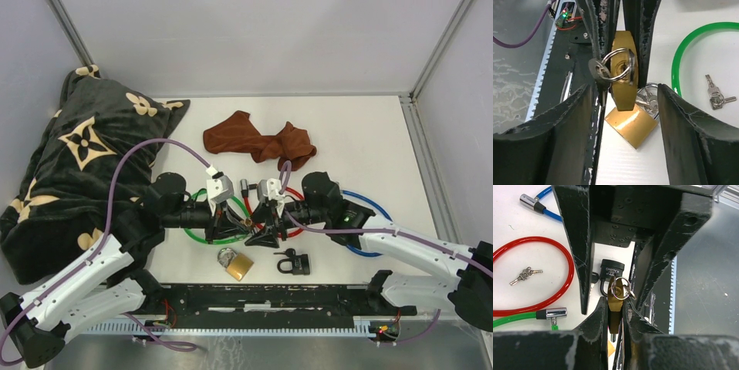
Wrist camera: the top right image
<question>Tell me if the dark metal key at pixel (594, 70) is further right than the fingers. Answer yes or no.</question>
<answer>no</answer>
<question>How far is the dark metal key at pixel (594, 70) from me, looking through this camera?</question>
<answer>Close to 9.9 cm.</answer>
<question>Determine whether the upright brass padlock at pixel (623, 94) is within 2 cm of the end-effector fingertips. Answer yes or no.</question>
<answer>no</answer>
